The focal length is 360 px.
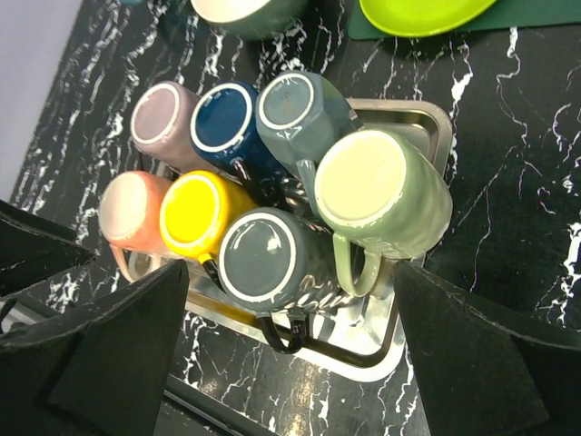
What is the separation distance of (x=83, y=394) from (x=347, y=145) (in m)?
0.23

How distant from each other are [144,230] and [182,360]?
15.7cm

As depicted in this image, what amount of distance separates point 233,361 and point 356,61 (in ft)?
1.14

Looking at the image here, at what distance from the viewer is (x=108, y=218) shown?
1.205 feet

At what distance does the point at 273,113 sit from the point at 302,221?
0.289 feet

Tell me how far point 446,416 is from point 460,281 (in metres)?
0.22

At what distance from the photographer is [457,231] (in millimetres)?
302

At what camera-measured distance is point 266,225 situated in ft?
0.93

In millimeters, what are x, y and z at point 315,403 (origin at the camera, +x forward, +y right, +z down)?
(323, 20, 166)

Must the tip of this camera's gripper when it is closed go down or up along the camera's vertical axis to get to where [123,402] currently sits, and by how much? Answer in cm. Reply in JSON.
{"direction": "down", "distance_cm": 2.8}

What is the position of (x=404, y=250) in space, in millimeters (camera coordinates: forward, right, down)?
(276, 86, 22)

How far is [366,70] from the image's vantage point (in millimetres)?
375

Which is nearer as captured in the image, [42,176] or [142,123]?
[142,123]

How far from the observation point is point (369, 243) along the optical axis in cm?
26.0

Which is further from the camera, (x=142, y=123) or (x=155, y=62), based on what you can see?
(x=155, y=62)

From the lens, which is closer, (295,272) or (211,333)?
(295,272)

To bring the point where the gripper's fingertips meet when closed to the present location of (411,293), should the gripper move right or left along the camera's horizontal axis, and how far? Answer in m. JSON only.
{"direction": "right", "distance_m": 0.044}

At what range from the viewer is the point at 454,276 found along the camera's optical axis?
29.6 centimetres

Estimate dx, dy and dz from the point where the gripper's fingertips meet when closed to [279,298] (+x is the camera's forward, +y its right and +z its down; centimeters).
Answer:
(11.6, -0.9, 3.8)

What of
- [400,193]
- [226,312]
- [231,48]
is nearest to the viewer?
[400,193]

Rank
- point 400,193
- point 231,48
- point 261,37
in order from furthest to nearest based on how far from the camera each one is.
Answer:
point 231,48 > point 261,37 > point 400,193

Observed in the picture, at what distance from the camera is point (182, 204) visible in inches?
13.08

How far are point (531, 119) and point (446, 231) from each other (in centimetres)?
11.7

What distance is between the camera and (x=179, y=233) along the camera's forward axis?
1.066 ft

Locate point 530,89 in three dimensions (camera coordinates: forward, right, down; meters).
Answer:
(0.301, 0.202, -0.113)

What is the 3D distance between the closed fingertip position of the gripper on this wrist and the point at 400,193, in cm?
11.3

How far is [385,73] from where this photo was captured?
365 millimetres
